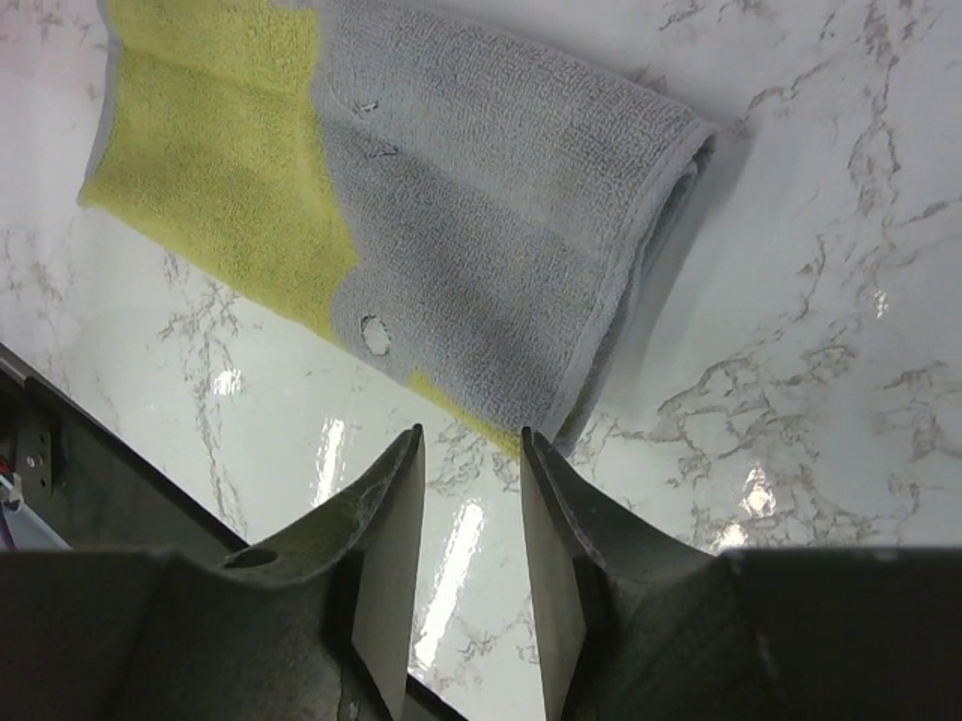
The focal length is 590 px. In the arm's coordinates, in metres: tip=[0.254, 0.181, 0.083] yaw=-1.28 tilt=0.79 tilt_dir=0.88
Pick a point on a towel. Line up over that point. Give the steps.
Towel: pixel (439, 191)
Going straight down, the gripper lands at: (537, 401)
Gap right in the image ≈ -0.040 m
Gap up in the image ≈ 0.064 m
Image right, in the arm's axes = (cos(yaw), sin(yaw)) = (cos(-1.28), sin(-1.28)) = (0.287, -0.958)
Image up, in the arm's axes = (-sin(yaw), cos(yaw)) = (0.958, 0.287)
Move = gap right × image right + gap up × image up = -0.040 × (0.287, -0.958) + 0.064 × (0.958, 0.287) = (0.050, 0.057) m
Goal = tip + move = (0.254, 0.181) + (0.050, 0.057) = (0.304, 0.238) m
Length of the move = √(0.050² + 0.057²) = 0.076 m
Lined up already (within 0.02 m)? 0.076 ≥ 0.02, so no
